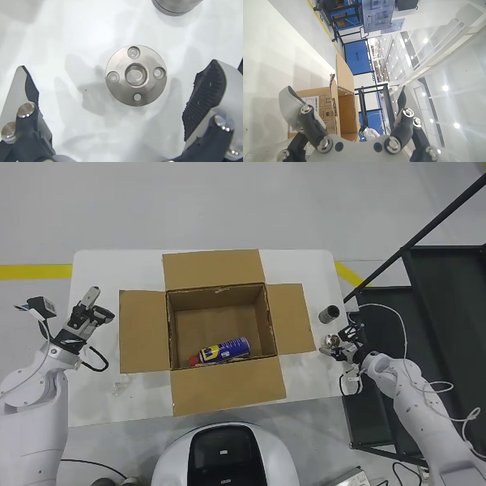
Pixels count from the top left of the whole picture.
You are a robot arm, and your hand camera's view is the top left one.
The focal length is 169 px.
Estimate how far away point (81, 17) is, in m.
0.18
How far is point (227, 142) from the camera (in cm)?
6.3
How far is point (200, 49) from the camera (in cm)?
17.6
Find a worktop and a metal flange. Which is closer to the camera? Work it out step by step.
Worktop: at (3, 20), depth ≈ 18.3 cm
Metal flange: at (136, 81), depth ≈ 15.7 cm
Compare the depths: 15.7 < 18.3
Closer to the camera: metal flange
